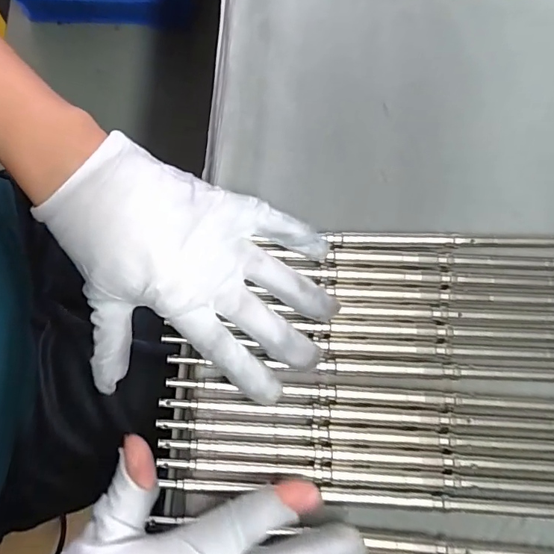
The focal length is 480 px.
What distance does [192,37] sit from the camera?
1004 millimetres

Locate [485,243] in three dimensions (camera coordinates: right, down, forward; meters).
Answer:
(0.119, -0.024, 0.308)

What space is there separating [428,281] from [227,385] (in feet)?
0.431

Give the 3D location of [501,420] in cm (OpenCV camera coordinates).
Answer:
(11.9, 7.5, 30.7)

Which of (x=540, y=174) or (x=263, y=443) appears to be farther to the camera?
(x=540, y=174)

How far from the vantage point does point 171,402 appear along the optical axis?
275mm

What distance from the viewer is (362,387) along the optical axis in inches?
11.55

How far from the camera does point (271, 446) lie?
0.936 ft

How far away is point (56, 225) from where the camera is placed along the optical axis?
223 mm

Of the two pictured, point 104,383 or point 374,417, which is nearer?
point 104,383

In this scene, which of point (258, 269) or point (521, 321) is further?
point (521, 321)

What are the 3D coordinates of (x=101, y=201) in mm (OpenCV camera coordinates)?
(-87, -37, 220)

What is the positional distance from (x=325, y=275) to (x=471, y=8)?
0.661 ft

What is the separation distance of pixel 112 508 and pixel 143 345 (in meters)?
0.106

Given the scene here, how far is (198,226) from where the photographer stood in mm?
250

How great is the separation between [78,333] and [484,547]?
272 millimetres

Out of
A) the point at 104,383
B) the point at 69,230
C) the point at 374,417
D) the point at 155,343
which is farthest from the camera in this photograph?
the point at 155,343

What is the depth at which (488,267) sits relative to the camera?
30.7 centimetres

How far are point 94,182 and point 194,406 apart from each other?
137 mm

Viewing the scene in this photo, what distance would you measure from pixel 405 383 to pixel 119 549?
171 millimetres

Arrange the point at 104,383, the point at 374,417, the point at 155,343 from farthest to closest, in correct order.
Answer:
the point at 155,343
the point at 374,417
the point at 104,383

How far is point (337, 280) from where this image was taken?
0.292 metres

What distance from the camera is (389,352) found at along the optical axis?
0.972ft
